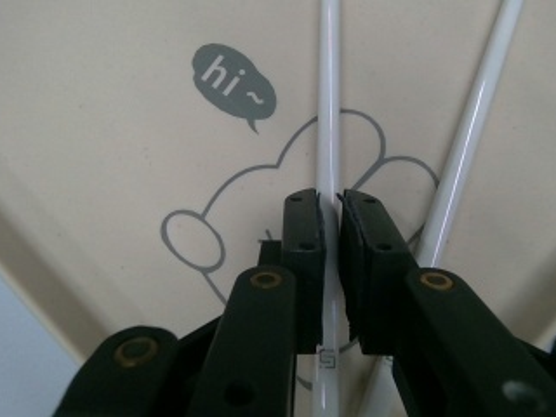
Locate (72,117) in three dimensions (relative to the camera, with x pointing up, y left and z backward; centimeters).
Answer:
(2.9, 6.6, -12.3)

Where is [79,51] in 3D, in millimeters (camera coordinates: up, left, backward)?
(51, 65, -126)

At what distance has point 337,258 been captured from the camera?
0.095 meters

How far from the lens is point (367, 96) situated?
116 mm

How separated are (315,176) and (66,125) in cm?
8.1

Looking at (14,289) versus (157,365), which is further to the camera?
(14,289)

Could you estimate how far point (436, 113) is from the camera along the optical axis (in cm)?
11.4

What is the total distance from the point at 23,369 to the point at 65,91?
87 millimetres

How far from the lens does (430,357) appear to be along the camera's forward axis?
5.9 centimetres

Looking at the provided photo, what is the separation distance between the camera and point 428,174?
0.112 m

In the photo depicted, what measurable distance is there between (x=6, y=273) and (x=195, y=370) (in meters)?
0.078

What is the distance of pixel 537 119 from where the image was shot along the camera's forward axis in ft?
0.365

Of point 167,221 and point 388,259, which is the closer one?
point 388,259

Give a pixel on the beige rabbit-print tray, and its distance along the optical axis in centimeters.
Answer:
(59, 105), 12.4 centimeters

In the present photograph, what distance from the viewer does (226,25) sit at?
0.404 ft

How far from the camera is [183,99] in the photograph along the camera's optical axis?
0.397ft
